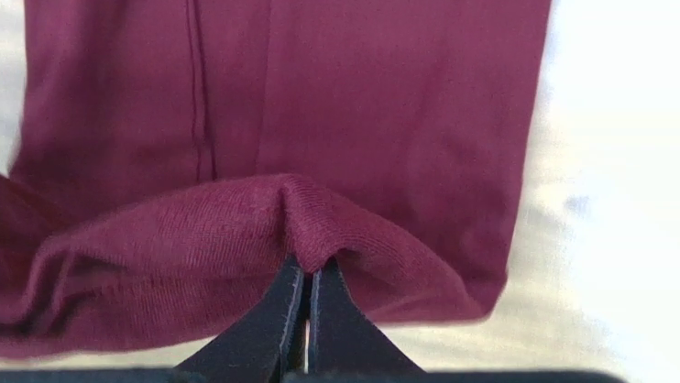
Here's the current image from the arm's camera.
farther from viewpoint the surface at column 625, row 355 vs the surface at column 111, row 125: The surface at column 111, row 125
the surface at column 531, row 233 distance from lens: 24.6 centimetres
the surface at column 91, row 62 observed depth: 27.5 centimetres
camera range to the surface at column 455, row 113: 24.1 centimetres
